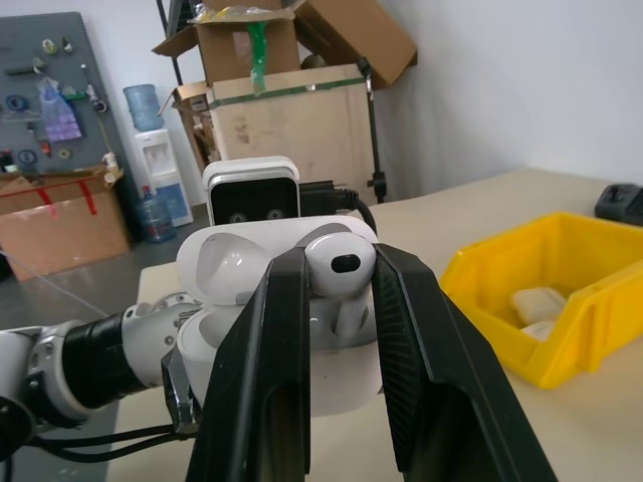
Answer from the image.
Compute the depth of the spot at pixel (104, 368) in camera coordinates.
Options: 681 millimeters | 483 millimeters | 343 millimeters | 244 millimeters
244 millimeters

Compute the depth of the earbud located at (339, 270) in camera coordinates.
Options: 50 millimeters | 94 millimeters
94 millimeters

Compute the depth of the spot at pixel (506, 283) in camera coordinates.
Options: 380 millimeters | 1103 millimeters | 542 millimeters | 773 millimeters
380 millimeters

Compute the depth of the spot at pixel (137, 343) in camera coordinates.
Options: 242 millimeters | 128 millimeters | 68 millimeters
242 millimeters

